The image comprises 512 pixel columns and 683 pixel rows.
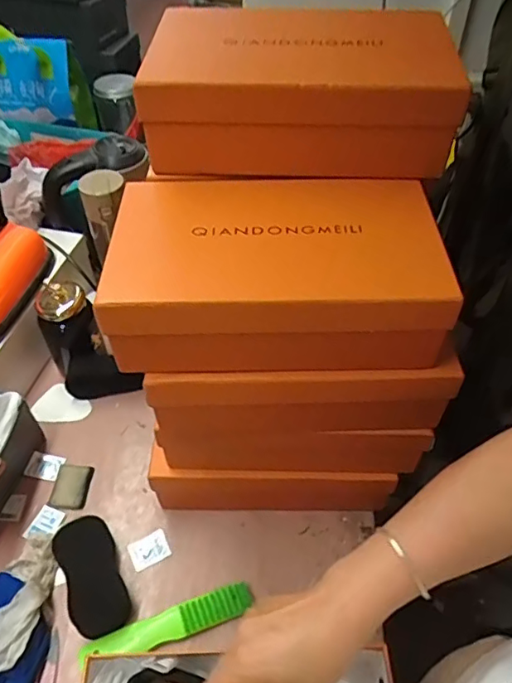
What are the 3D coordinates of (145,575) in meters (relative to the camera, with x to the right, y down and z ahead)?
(-0.131, 0.276, 0.632)

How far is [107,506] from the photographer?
0.695 metres

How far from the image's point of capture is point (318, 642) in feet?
1.214

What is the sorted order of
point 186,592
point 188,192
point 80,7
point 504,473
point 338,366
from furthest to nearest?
point 80,7
point 186,592
point 188,192
point 338,366
point 504,473

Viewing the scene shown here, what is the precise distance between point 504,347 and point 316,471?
0.694m

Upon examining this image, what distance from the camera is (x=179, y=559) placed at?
64.5 cm

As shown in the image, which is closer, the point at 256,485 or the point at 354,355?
the point at 354,355

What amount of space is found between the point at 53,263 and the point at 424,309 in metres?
0.605

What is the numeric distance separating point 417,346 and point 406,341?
0.013 m

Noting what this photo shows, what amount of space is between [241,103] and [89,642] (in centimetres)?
57.3

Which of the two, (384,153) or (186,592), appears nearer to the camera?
(384,153)

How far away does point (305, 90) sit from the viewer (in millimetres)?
442

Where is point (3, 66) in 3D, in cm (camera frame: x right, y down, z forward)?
(-47.7, -51.9, 101.2)

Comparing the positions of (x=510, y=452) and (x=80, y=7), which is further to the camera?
(x=80, y=7)

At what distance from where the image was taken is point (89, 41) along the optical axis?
3.661 feet

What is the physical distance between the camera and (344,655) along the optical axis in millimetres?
371

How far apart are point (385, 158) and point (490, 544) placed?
353 mm

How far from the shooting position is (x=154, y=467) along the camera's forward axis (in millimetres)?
625

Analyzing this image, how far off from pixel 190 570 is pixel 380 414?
30.7cm

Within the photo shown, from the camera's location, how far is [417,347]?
0.455 m

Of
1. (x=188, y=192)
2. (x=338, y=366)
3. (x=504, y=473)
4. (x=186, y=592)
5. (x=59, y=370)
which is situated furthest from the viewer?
(x=59, y=370)

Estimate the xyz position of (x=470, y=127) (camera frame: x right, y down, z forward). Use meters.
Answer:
(0.316, -0.316, 0.789)

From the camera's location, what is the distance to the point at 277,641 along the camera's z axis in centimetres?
37.0
